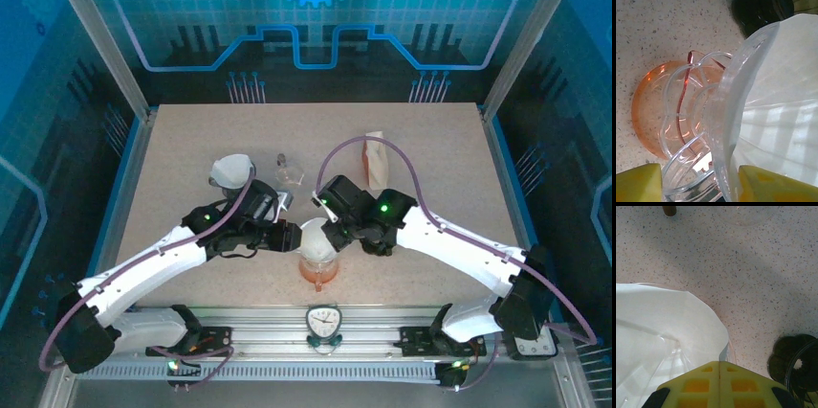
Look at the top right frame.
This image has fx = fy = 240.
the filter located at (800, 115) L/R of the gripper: Right.
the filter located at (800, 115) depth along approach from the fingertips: 7 cm.
